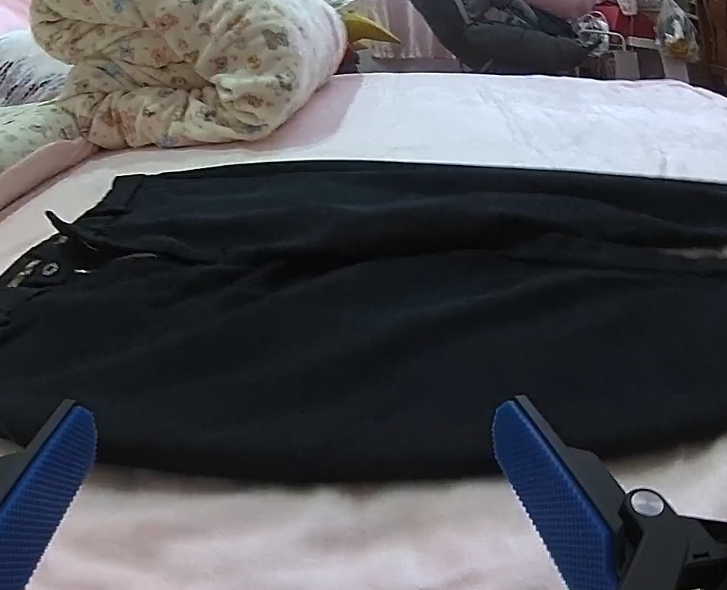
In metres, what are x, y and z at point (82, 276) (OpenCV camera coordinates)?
(-0.220, -0.013, 0.333)

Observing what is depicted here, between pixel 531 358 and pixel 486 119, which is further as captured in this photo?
pixel 486 119

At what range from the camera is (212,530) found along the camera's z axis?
169 mm

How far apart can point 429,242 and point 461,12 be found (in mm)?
1490

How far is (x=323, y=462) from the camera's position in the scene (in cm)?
19.0

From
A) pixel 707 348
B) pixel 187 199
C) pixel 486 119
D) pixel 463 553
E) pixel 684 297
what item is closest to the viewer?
pixel 463 553

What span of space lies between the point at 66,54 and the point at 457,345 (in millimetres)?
819

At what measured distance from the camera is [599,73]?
5.708 feet

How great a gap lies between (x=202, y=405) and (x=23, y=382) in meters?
0.12

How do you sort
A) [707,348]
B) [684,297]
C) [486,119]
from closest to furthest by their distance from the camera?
[707,348], [684,297], [486,119]

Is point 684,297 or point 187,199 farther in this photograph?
point 187,199

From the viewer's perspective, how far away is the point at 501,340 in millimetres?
266

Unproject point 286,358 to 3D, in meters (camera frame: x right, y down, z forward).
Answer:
(-0.041, 0.034, 0.252)

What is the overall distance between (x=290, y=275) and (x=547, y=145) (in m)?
0.47

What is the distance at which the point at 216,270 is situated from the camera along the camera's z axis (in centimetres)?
32.7

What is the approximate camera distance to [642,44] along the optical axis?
68.29 inches

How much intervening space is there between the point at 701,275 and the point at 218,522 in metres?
0.37

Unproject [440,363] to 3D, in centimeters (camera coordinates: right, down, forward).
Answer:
(4.1, 3.6, 25.1)

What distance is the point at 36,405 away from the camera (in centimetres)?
20.8

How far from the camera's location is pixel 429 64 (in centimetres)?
203.8

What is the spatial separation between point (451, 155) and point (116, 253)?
16.68 inches

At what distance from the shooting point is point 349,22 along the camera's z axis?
1755mm

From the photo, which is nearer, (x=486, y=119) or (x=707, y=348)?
(x=707, y=348)
